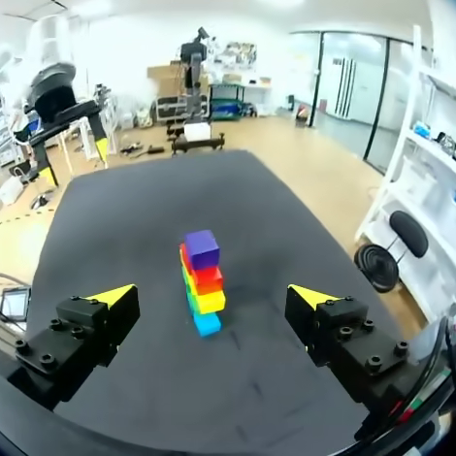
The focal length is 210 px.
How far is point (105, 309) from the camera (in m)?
0.066
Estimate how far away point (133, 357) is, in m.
0.227
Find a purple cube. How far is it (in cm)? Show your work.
Pixel: (201, 246)
Edge pixels: (198, 232), (207, 268)
Span in pixels = sqrt((207 - 198)**2 + (268 - 232)**2) = 37 px
Actual span ~ 4.0 cm
Depth = focal length * actual span / span in pixels = 210 * 4.0 / 37 = 22.7 cm
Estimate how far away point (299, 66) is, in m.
3.613
